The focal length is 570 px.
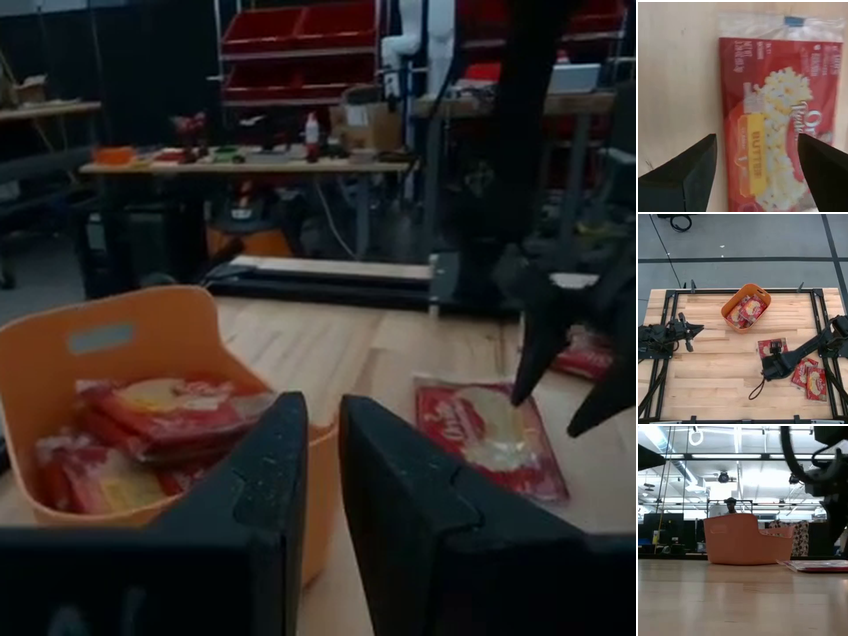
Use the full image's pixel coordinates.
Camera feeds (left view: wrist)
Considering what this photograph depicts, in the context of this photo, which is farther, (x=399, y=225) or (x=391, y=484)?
(x=399, y=225)

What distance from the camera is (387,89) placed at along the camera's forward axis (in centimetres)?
265.5

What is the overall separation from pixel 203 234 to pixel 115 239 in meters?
0.47

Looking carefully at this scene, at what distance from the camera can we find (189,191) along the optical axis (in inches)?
120.72

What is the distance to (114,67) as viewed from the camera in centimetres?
424.3

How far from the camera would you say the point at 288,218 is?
300.8 cm

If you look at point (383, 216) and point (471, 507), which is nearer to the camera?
point (471, 507)

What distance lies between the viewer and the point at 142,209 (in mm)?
2909

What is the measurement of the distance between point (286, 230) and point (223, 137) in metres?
0.83

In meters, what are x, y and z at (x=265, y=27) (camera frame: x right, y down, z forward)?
(-0.324, -1.773, 3.471)

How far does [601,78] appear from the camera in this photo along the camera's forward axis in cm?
243.1

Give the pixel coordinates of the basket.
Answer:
(133,382)

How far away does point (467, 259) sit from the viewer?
71.5 centimetres

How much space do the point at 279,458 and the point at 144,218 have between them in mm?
2966

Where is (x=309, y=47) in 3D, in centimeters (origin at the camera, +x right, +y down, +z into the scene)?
(-5.3, -159.1, 335.9)

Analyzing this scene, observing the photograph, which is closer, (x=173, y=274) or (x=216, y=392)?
(x=216, y=392)

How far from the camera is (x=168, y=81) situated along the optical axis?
4177 millimetres

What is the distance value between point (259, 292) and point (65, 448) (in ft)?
1.48
